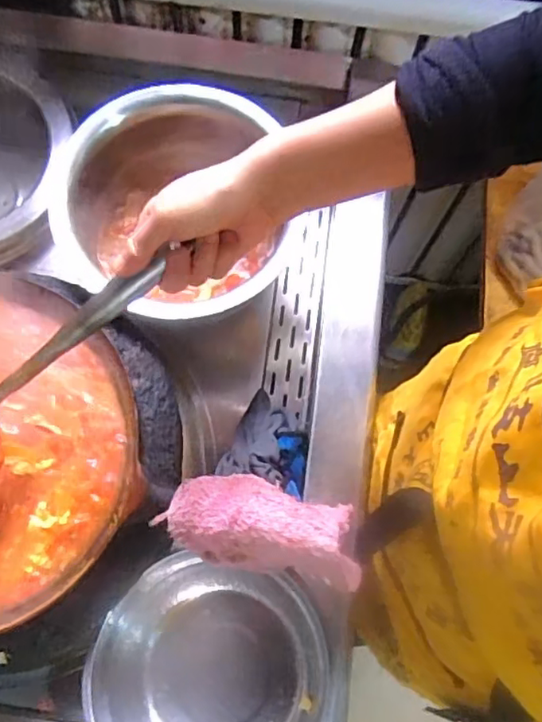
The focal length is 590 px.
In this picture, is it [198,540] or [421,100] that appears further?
[198,540]

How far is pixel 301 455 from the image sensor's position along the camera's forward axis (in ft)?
2.171

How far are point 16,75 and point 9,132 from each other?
0.073 m

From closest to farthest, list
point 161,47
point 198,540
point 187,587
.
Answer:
point 198,540 < point 187,587 < point 161,47

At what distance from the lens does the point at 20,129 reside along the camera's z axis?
32.23 inches

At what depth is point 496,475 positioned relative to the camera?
31.5cm

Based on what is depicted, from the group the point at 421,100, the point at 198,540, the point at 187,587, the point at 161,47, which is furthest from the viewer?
the point at 161,47

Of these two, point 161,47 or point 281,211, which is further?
point 161,47

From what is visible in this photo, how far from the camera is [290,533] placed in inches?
17.58

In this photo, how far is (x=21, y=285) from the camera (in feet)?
1.926

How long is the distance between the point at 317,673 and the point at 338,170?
0.447m

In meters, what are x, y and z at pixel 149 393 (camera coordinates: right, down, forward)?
(-0.125, 0.036, 0.587)

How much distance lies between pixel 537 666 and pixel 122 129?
629 millimetres

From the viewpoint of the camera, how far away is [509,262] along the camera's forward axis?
0.843 meters

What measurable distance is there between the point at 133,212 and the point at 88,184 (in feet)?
0.202

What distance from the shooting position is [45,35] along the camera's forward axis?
84.4 cm

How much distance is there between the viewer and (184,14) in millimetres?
823

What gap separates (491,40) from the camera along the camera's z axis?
394 mm

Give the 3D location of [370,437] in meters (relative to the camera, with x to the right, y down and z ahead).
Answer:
(0.109, 0.091, 0.676)

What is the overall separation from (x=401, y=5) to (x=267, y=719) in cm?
84.5

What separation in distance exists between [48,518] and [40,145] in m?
0.547

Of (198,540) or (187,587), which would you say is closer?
(198,540)

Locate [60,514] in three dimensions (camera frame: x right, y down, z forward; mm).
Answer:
(-201, 148, 541)
